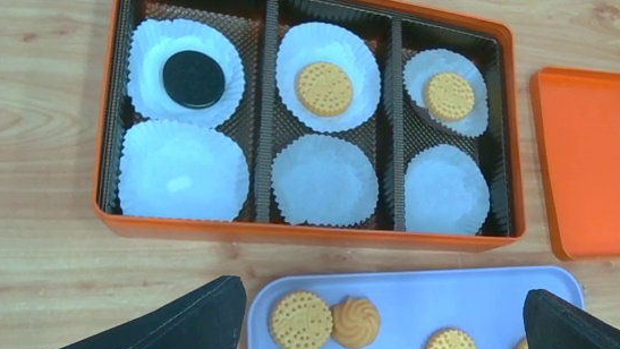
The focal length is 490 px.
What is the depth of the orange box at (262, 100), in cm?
38.2
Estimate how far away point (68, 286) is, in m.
0.340
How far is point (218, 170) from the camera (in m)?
0.373
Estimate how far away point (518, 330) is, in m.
0.445
